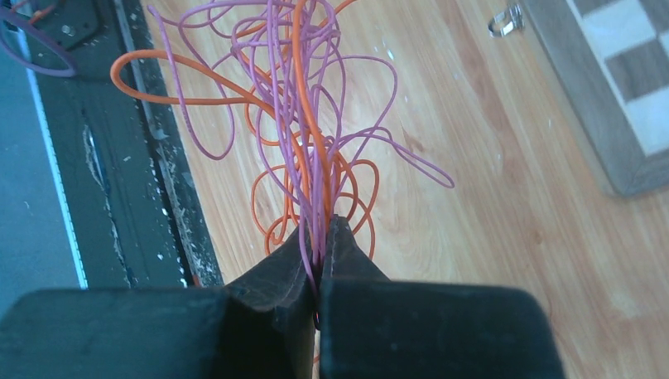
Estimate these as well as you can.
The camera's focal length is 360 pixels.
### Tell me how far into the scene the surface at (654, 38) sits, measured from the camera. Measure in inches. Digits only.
8.4

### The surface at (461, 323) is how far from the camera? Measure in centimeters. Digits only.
3.1

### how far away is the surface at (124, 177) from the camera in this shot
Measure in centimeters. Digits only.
36.1

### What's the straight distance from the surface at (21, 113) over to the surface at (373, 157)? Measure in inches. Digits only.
16.1

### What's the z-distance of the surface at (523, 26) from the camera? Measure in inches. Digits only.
9.8

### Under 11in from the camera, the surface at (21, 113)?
no

